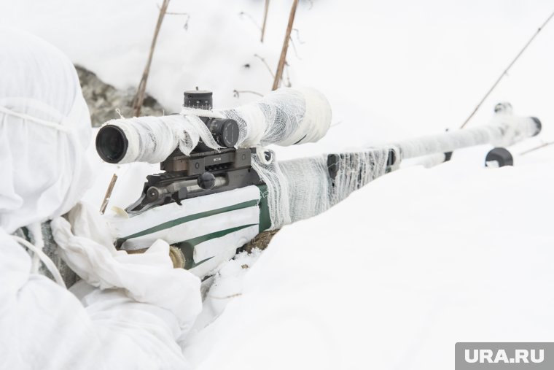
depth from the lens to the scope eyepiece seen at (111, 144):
106 centimetres
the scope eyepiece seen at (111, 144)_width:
4 centimetres
